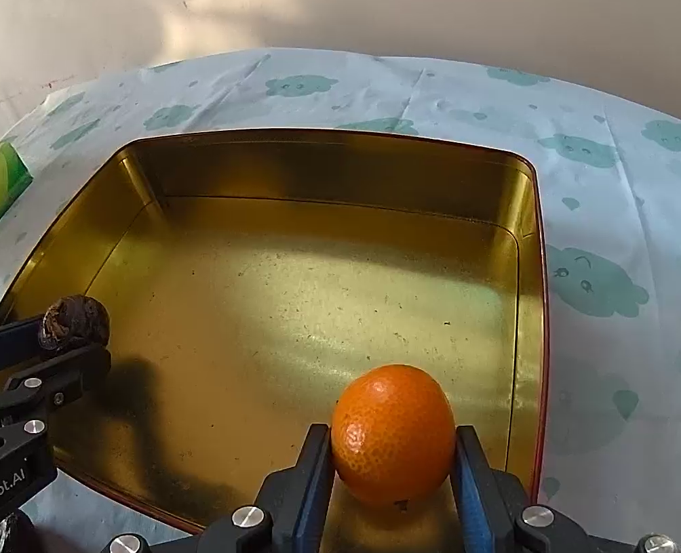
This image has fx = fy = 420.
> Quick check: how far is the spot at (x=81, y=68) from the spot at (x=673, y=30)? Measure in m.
1.036
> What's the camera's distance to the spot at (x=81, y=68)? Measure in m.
0.708
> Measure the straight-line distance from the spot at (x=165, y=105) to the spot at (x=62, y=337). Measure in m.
0.312
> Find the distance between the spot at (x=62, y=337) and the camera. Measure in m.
0.148
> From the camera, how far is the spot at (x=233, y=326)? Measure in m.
0.191
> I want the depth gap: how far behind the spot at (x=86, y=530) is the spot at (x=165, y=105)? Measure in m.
0.247
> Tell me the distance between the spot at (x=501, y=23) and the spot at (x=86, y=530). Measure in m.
0.578
